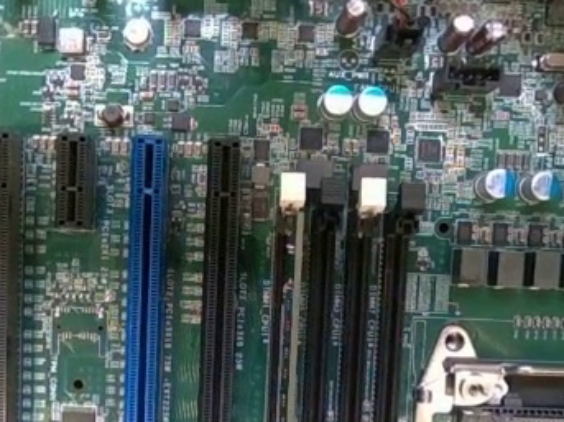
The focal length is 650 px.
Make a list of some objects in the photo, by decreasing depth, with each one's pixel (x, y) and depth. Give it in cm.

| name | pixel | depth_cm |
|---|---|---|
| silver cylindrical capacitor | [536, 188] | 17.4 |
| silver cylindrical capacitor | [492, 186] | 17.4 |
| silver cylindrical capacitor | [490, 33] | 16.8 |
| silver cylindrical capacitor | [459, 28] | 16.8 |

